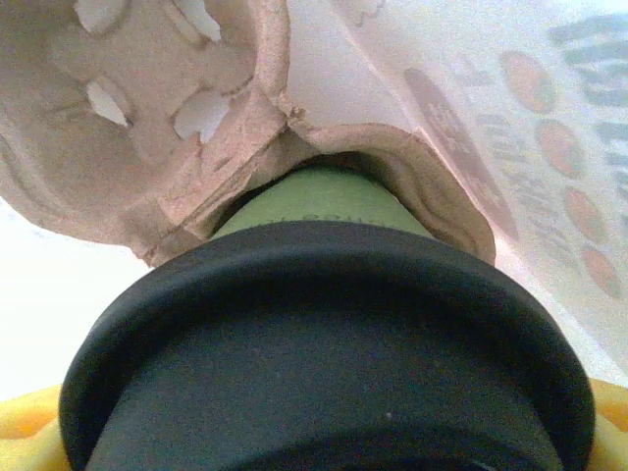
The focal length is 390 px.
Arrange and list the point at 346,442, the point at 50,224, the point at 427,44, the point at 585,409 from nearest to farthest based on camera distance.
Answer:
the point at 346,442 < the point at 585,409 < the point at 50,224 < the point at 427,44

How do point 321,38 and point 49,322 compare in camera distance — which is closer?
point 321,38

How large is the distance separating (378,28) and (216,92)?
7.2 cm

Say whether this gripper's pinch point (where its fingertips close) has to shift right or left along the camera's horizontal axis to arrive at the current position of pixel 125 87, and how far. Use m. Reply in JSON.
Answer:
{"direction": "left", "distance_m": 0.080}

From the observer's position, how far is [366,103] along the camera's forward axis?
16.8cm

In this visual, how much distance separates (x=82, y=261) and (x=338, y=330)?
0.192m

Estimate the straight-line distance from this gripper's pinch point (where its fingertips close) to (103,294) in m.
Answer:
0.162

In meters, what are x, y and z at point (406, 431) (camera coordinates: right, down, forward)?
(0.011, 0.022, 0.044)

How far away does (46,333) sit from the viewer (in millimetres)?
218

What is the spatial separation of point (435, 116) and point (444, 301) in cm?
13.1

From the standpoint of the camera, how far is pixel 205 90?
0.545 feet

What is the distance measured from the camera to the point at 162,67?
6.35 inches

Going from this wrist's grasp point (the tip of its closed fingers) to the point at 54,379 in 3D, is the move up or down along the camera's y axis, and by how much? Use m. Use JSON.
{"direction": "down", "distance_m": 0.050}

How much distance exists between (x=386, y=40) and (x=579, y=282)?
0.470ft

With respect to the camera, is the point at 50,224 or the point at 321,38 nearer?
the point at 50,224

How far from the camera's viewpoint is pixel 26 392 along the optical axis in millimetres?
236

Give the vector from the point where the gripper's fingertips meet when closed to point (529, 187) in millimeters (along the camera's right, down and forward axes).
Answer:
(91, -57, 74)

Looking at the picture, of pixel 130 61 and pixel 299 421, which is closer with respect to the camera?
pixel 299 421

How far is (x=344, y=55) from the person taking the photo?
161mm

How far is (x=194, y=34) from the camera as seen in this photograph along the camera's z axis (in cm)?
15.8

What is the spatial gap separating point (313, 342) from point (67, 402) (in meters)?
0.045

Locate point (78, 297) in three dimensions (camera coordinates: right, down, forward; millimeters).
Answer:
(-128, 32, 209)

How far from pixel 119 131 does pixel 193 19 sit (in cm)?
5.5

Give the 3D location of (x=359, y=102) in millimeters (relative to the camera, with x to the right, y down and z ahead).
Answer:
(20, -60, 168)

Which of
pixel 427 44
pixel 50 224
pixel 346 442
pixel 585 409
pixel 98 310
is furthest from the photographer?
pixel 98 310

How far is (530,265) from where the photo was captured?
194 mm

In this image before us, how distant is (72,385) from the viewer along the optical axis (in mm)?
63
